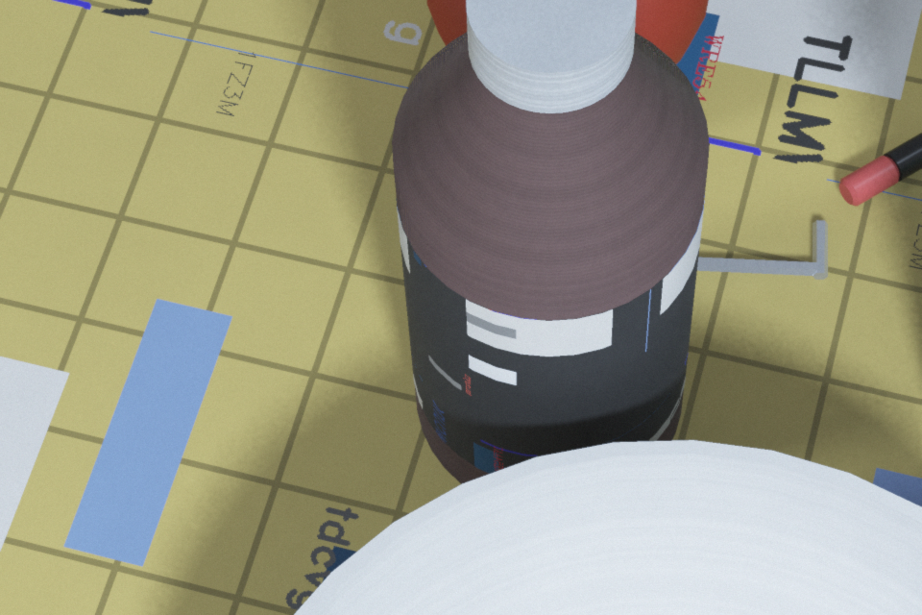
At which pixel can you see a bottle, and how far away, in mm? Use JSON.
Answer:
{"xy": [548, 233], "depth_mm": 475}

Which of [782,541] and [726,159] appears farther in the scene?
[726,159]

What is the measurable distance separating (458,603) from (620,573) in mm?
35

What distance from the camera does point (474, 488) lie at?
20.32 inches

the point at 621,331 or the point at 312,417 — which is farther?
the point at 312,417

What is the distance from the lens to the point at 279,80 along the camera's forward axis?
2.072 feet

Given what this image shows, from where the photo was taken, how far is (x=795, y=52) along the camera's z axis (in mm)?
631

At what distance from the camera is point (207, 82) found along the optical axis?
0.632 m

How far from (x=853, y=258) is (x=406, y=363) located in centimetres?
10.8

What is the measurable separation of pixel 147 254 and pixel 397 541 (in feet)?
0.423

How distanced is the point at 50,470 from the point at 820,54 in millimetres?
212

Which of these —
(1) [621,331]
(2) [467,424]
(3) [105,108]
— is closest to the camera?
(1) [621,331]

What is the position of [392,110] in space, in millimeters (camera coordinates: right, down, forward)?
(-17, -48, 626)

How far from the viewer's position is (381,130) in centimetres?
62.4

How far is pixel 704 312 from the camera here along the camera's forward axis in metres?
0.598

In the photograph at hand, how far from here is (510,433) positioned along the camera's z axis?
541 mm

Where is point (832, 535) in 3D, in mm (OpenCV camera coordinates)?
(76, 47, 527)

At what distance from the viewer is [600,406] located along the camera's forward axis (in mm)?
531
